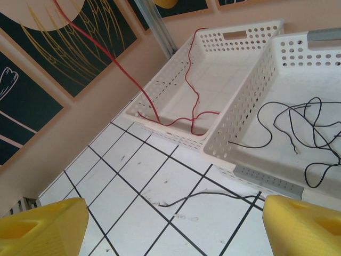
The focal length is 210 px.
Seen from the camera, pixel (x=174, y=208) lies at a depth of three hundred seventy-three millimetres.
The camera sees pixel (x=273, y=184) at a depth of two hundred thirty-eight millimetres.
In this image, pixel (x=31, y=88) is behind pixel (x=200, y=144) by roughly two hundred twenty millimetres.
distance from pixel (x=273, y=184) to pixel (x=31, y=88) is roughly six hundred forty-five millimetres
The depth of pixel (x=196, y=169) is four hundred three millimetres.
